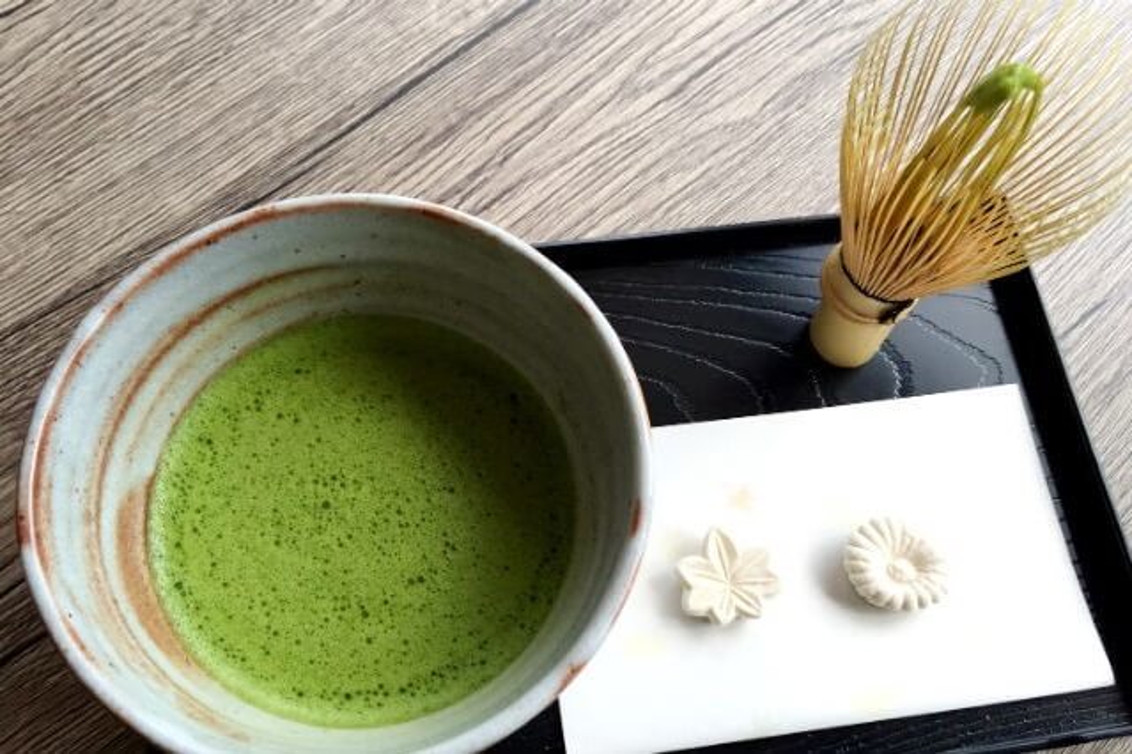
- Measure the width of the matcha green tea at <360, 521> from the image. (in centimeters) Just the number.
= 8.6
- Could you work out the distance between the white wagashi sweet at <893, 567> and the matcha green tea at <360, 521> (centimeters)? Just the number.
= 11.7
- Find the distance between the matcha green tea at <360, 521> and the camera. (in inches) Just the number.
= 14.5
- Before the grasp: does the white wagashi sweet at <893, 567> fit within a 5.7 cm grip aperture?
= Yes
